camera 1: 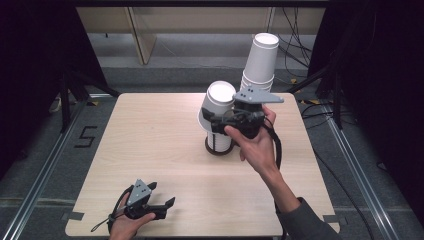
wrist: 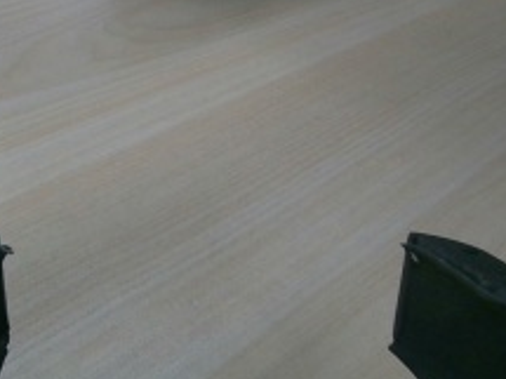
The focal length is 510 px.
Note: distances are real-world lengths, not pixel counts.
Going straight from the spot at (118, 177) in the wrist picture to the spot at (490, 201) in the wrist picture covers 12.8 cm.
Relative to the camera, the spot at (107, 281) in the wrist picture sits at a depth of 13.7 cm.
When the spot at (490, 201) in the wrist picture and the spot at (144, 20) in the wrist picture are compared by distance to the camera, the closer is the spot at (490, 201) in the wrist picture.
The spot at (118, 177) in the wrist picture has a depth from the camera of 16.5 cm.
